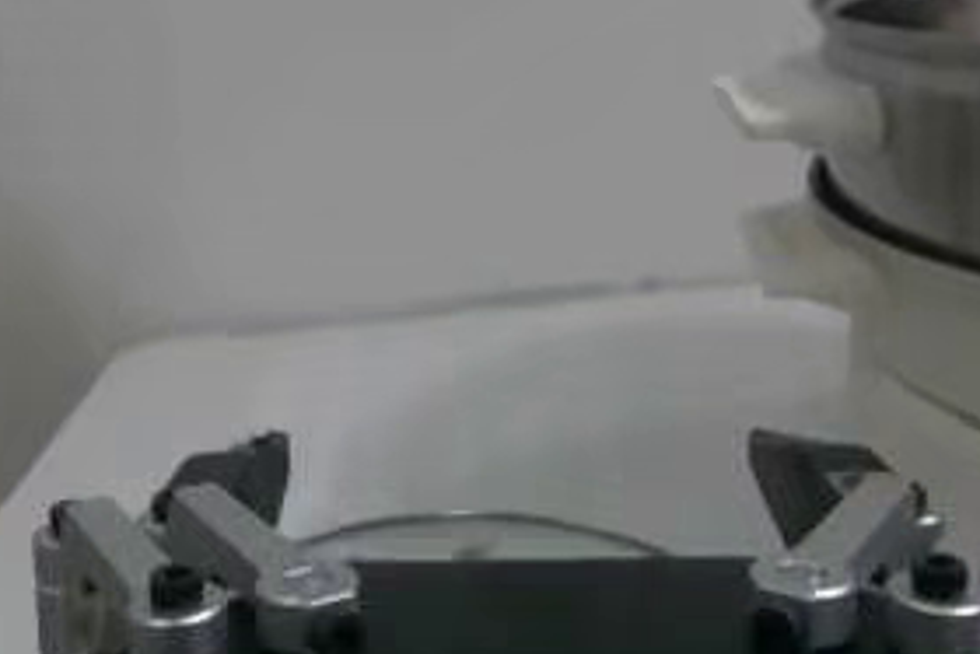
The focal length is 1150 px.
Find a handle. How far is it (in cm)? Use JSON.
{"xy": [789, 103], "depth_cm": 40.0}
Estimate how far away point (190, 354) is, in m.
0.742
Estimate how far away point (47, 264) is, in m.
0.776
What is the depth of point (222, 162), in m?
0.752
